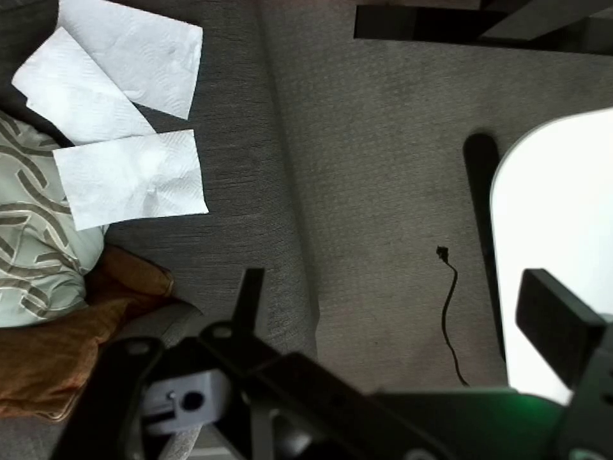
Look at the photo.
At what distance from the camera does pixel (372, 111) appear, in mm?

1231

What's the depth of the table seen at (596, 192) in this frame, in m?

0.469

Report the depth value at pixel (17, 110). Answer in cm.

89.9

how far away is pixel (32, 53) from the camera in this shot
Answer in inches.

34.2

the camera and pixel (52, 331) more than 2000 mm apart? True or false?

False.

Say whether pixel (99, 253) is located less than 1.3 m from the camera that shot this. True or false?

True.

